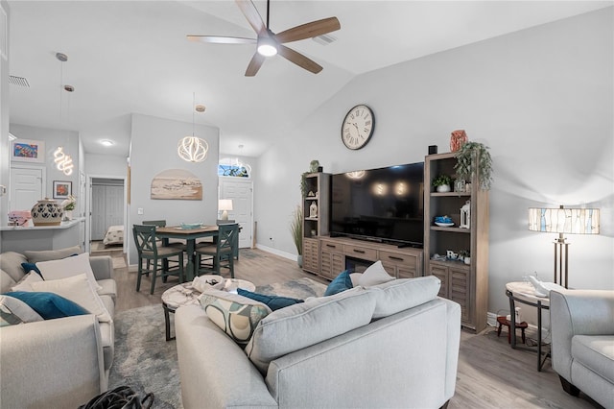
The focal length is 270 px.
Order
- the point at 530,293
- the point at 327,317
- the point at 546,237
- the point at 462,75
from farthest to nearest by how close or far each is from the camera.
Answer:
the point at 462,75, the point at 546,237, the point at 530,293, the point at 327,317

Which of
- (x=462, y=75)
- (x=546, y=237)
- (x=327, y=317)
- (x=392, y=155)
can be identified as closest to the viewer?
(x=327, y=317)

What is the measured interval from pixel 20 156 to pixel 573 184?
28.5 feet

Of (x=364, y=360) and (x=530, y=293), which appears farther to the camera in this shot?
(x=530, y=293)

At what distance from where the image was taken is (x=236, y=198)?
24.7 feet

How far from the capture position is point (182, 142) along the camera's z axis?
443 centimetres

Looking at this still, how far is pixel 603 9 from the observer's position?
2.42m

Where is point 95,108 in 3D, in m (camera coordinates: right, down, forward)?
(-3.76, -1.71, 4.82)

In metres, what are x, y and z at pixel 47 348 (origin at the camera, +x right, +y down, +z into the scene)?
(-1.26, 0.70, 1.32)

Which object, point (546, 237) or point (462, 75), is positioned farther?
point (462, 75)

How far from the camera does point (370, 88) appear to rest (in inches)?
174

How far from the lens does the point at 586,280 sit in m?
2.52

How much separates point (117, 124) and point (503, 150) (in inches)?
258

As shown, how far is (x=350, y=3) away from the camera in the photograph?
2.83m

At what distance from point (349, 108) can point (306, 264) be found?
114 inches

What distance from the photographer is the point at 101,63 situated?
3801 millimetres

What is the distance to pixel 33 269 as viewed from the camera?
233 centimetres

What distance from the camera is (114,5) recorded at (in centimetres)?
298

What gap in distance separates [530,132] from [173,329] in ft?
13.7

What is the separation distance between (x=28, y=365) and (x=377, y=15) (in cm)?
390

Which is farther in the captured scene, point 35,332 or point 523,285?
point 523,285

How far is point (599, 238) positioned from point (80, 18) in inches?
228

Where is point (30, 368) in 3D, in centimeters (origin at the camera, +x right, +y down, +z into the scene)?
(-131, 77, 128)
